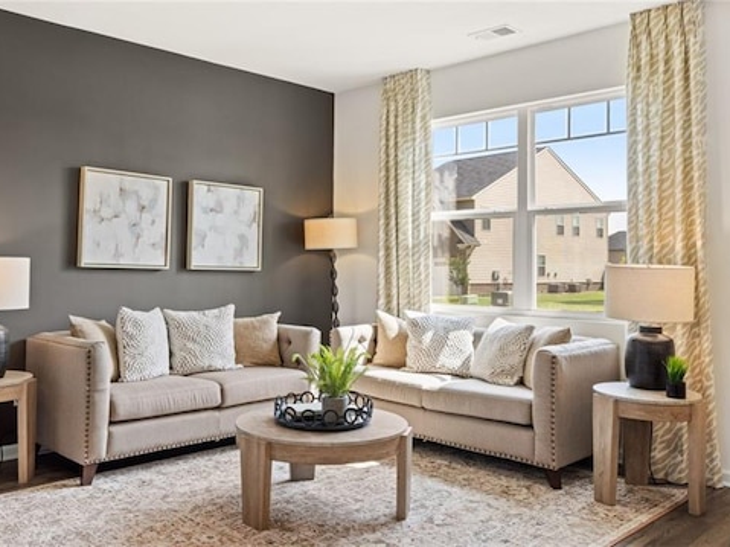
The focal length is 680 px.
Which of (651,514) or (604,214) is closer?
(651,514)

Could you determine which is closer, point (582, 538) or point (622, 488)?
point (582, 538)

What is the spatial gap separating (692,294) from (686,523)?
1176 mm

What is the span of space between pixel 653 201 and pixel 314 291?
2969 millimetres

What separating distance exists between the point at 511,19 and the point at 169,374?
3.20 m

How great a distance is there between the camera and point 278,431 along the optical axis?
3.19 m

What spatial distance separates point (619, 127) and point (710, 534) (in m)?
2.58

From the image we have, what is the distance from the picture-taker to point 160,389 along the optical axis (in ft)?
13.3

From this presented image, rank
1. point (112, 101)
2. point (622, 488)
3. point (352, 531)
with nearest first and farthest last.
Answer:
point (352, 531) < point (622, 488) < point (112, 101)

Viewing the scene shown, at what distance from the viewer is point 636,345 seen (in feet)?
12.7

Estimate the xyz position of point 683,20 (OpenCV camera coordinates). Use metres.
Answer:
(1.86, -1.49, 4.14)

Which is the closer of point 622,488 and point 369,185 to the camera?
point 622,488

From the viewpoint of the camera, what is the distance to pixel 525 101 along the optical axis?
5046 mm

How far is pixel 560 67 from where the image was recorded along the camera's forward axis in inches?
191

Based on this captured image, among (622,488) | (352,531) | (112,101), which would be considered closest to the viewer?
(352,531)

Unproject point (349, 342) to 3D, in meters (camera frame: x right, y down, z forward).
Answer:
(-0.11, 0.51, 5.05)

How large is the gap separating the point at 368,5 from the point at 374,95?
5.86 feet

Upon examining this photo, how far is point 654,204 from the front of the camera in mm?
4228

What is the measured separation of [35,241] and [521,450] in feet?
10.7

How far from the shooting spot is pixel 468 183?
552 centimetres

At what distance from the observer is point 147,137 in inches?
193

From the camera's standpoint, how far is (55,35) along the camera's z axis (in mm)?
4414

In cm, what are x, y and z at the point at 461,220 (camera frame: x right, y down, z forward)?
(77, -43, 556)
